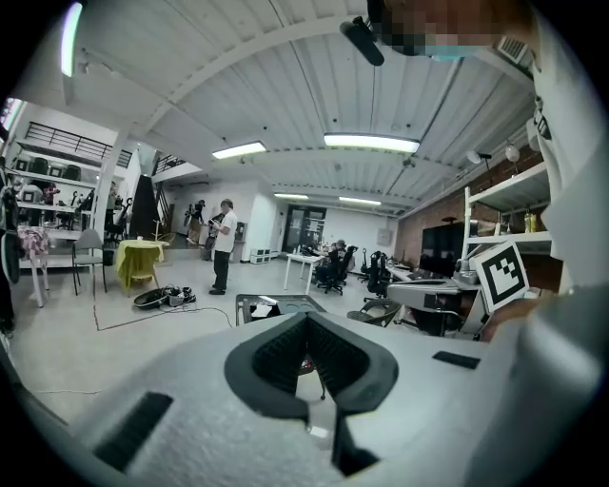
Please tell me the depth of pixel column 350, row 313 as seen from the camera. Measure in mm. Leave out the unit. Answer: 1552
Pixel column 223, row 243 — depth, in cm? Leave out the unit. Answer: 206.3
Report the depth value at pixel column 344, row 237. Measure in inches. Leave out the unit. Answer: 203.2
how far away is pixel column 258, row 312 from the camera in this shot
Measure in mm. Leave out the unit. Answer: 781
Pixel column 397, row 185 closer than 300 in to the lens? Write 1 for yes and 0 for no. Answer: 1
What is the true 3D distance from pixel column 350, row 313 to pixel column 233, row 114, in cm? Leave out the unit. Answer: 331.3
